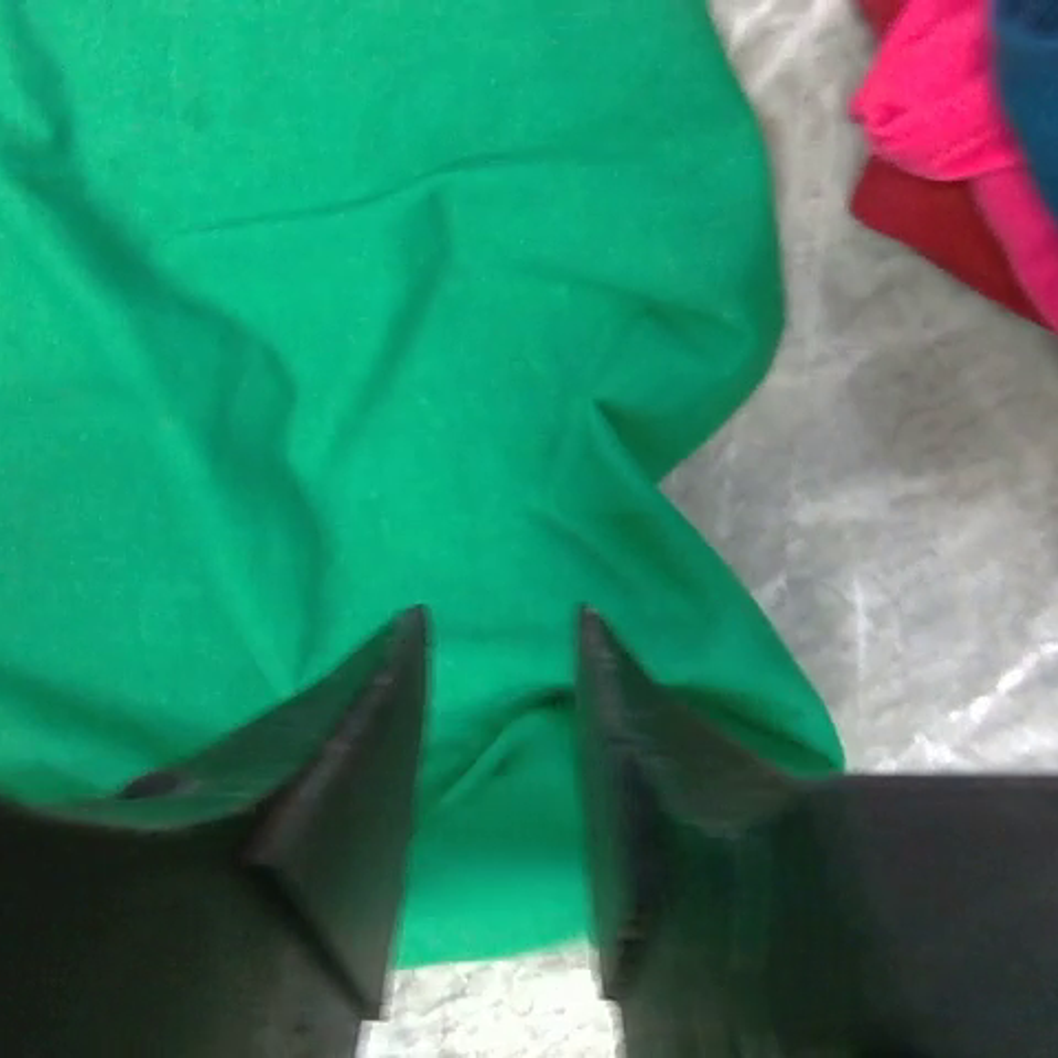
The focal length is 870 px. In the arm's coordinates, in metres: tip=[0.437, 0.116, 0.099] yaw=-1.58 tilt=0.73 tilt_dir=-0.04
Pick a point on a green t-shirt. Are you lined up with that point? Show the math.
Green t-shirt: at (247, 287)
Going straight down, the gripper lands at: (503, 548)
Offset right in the picture ≈ -0.065 m
Offset up in the picture ≈ 0.067 m
Picture right, in the arm's axes = (cos(yaw), sin(yaw)) = (cos(-1.58), sin(-1.58)) = (-0.009, -1.000)
Picture up, in the arm's axes = (-sin(yaw), cos(yaw)) = (1.000, -0.009)
Move = offset right × picture right + offset up × picture up = -0.065 × (-0.009, -1.000) + 0.067 × (1.000, -0.009) = (0.068, 0.064) m
Goal = tip + move = (0.437, 0.116) + (0.068, 0.064) = (0.505, 0.180) m
Length of the move = √(0.068² + 0.064²) = 0.093 m
Lined up (within 0.02 m)? 0.093 ≥ 0.02, so no
